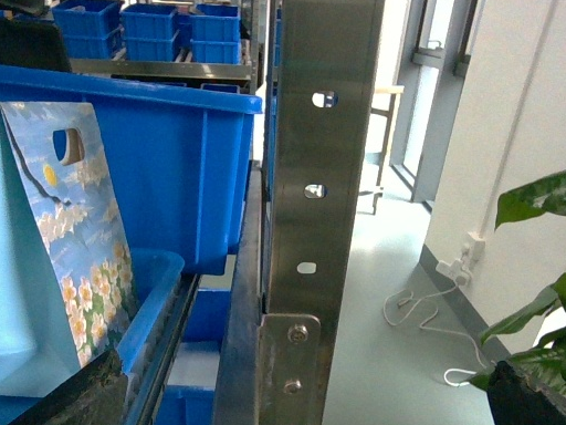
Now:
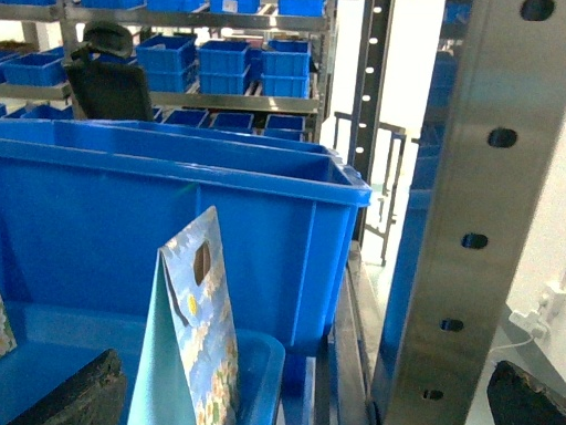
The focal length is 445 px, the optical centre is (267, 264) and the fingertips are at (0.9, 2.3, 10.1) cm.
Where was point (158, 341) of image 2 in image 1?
[13, 210]
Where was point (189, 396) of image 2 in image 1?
[51, 266]
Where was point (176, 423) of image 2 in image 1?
[48, 306]
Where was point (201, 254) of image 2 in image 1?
[68, 137]
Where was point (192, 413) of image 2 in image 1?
[57, 285]
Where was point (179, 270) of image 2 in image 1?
[27, 133]
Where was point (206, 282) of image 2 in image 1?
[76, 168]
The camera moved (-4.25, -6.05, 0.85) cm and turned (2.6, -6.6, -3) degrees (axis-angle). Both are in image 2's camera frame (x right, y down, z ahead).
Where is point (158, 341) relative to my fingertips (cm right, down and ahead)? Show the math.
Same point in image 1: (13, 210)
Lens distortion: small
Without the rotation = (13, 210) rotated by (-2.6, 6.6, 3) degrees = (80, 222)
Shift in y = 222 - 341 = -119 px
Pixels from centre = 222 - 264 = -42 px
Depth = (focal length × move down - pixels from centre × move ahead) / shift = (445 × (-6.05) - (-42) × 0.85) / (-119) = (-2692.25 - (-35.7)) / (-119) = -2656.55 / (-119) = 22.3 cm
Right of the camera = (x - centre x) × depth / focal length = (158 - 267) × 22.3 / 445 = -5.5 cm
Down from the camera = (y - centre y) × depth / focal length = (341 - 264) × 22.3 / 445 = 3.9 cm
Offset = (right, down, depth) - fingertips = (-5.5, 3.9, 22.3) - (0.9, 2.3, 10.1) = (-6.4, 1.6, 12.2) cm
Between the fingers? no
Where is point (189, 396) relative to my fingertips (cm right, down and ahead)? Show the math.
Same point in image 1: (51, 266)
Lens distortion: small
Without the rotation = (51, 266) rotated by (-2.6, 6.6, 3) degrees = (111, 276)
Shift in y = 276 - 396 = -120 px
Pixels from centre = 276 - 264 = 12 px
Depth = (focal length × move down - pixels from centre × move ahead) / shift = (445 × (-6.05) - 12 × 0.85) / (-120) = (-2692.25 - 10.2) / (-120) = -2702.45 / (-120) = 22.5 cm
Right of the camera = (x - centre x) × depth / focal length = (189 - 267) × 22.5 / 445 = -3.9 cm
Down from the camera = (y - centre y) × depth / focal length = (396 - 264) × 22.5 / 445 = 6.7 cm
Offset = (right, down, depth) - fingertips = (-3.9, 6.7, 22.5) - (0.9, 2.3, 10.1) = (-4.8, 4.4, 12.4) cm
Between the fingers? no
